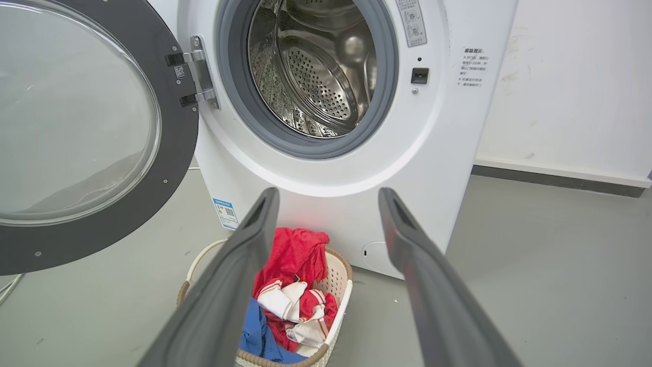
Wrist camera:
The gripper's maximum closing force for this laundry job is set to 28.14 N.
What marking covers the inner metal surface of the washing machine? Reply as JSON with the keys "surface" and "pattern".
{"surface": "inner metal drum", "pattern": "small round holes"}
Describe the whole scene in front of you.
A white front-loading washing machine stands on a grey floor with its round door swung open to the left. A basket holding red, white and blue fabric items sits in front of it, between your two gripper fingers. A white wall with a dark strip along its base is visible on the right.
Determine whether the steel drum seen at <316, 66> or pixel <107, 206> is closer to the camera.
pixel <107, 206>
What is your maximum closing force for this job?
28.14 N
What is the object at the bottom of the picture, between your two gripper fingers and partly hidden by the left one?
It is a basket of laundry.
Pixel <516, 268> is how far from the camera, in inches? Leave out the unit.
24.8
